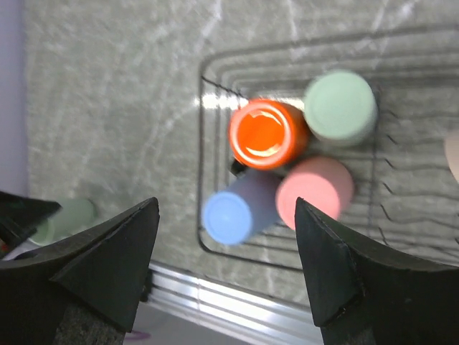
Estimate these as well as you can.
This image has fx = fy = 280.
Operator: If a cursor that belongs on the blue cup @ (239, 211) sat on the pink cup @ (319, 180) instead, which way would it be off, right or left?
Robot: right
Operator: For the pale green round tumbler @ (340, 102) to have a larger x coordinate than the blue cup @ (239, 211), which way must the x-axis increase across the image: left or right?
Robot: right
Operator: After a 90-degree clockwise rotation of the image, is the pale green round tumbler positioned above or below the orange mug?
Robot: below
Operator: Would cropping away the right half of the photo leave the pink cup @ (319, 180) in it?
Robot: no
